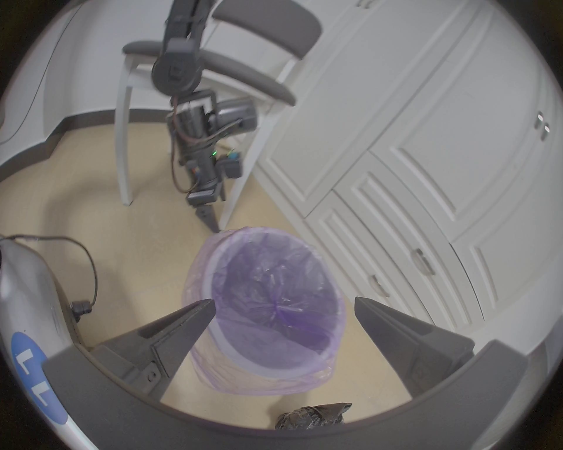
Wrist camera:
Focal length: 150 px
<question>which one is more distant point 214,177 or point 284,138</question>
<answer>Point 284,138</answer>
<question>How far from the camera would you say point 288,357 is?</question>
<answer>0.157 m</answer>
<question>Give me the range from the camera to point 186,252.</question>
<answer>0.394 m</answer>
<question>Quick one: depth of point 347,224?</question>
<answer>0.535 m</answer>
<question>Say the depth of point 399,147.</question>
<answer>0.357 m</answer>
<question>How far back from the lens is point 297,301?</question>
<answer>0.284 m</answer>
